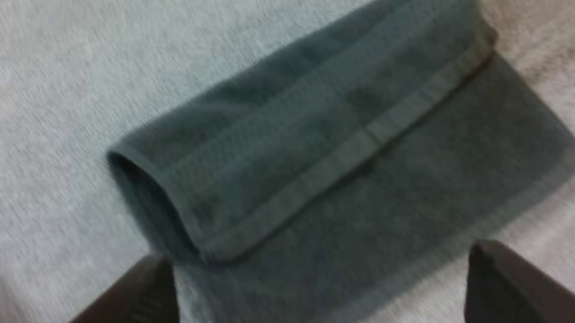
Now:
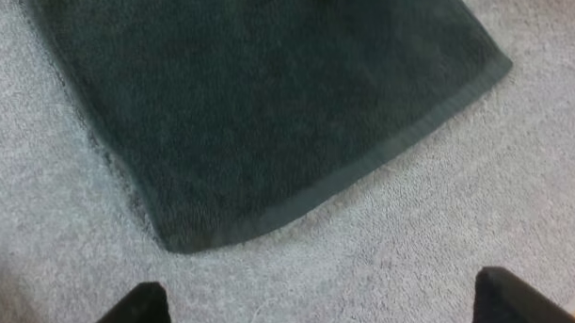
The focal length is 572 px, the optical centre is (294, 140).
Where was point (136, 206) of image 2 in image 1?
[201, 314]
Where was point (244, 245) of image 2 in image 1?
out of view
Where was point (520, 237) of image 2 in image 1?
out of view
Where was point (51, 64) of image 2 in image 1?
[111, 177]
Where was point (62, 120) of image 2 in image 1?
[125, 231]
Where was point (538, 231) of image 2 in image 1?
out of view
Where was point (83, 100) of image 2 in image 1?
[143, 209]
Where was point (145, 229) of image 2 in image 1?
out of view
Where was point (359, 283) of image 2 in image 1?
out of view
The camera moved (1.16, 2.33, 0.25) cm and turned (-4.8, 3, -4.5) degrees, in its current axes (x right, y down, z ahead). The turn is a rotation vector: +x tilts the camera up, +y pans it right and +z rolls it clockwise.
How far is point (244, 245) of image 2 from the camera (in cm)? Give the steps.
Same point in image 1: out of view, so can't triangulate
Depth by eye ≈ 28.7 cm
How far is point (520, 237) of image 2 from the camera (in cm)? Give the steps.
Same point in image 1: out of view, so can't triangulate
Depth by eye ≈ 34.1 cm
